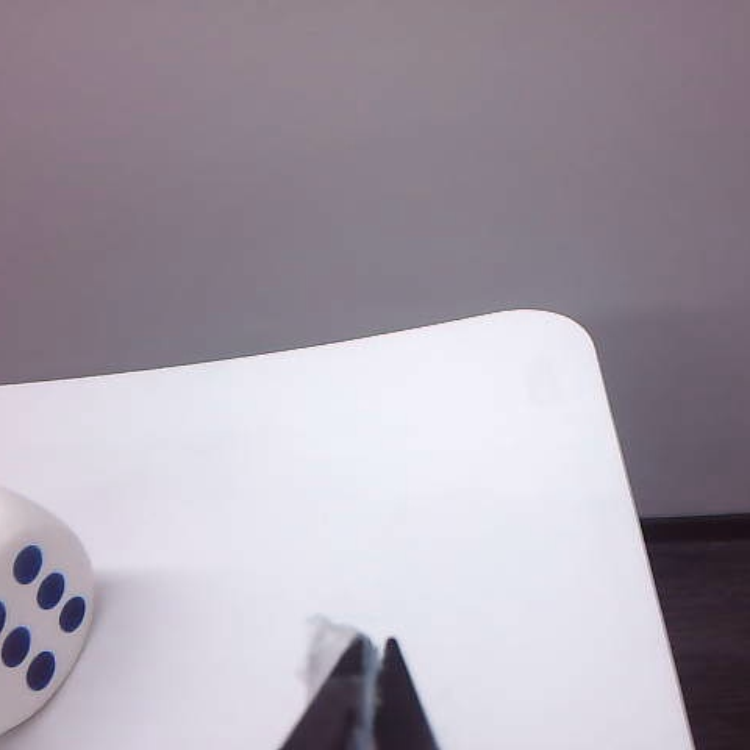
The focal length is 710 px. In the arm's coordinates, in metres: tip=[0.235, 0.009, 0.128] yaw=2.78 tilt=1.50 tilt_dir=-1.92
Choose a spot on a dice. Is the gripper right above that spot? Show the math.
Dice: pixel (13, 582)
Where the gripper would land: below the picture
Error right in the picture ≈ -0.185 m
Error up in the picture ≈ 0.124 m
Picture right, in the arm's axes = (cos(yaw), sin(yaw)) = (cos(2.78), sin(2.78)) = (-0.935, 0.354)
Picture up, in the arm's axes = (-sin(yaw), cos(yaw)) = (-0.354, -0.935)
Move = error right * picture right + error up * picture up = -0.185 * (-0.935, 0.354) + 0.124 * (-0.354, -0.935) = (0.129, -0.181) m
Goal = tip + move = (0.235, 0.009) + (0.129, -0.181) = (0.364, -0.172) m
Distance to move = sqrt(0.129^2 + (-0.181)^2) = 0.222 m
Lined up (within 0.02 m)? 0.222 >= 0.02, so no
